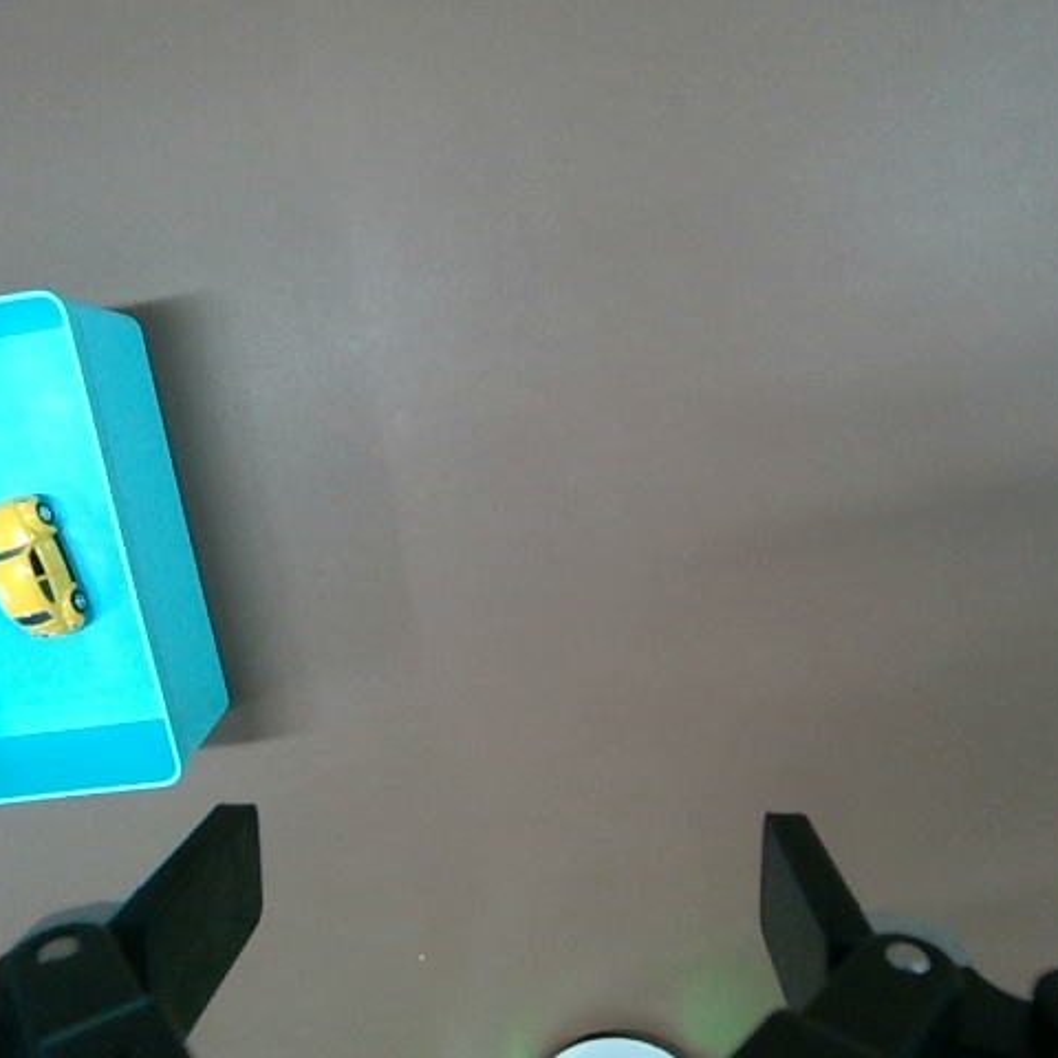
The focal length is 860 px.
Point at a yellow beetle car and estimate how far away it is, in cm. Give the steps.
Pixel: (38, 594)
Edge pixels: (4, 503), (55, 635)
Size in pixels = sqrt((55 - 4)^2 + (635 - 503)^2) = 142 px
True size ≈ 10.1 cm
Distance = focal length * true size / size in pixels = 860 * 10.1 / 142 = 61.2 cm
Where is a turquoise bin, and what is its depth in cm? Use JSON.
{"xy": [18, 395], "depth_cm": 61.4}
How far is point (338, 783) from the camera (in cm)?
66.5
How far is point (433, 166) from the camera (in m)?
0.570
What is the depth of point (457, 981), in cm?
69.9
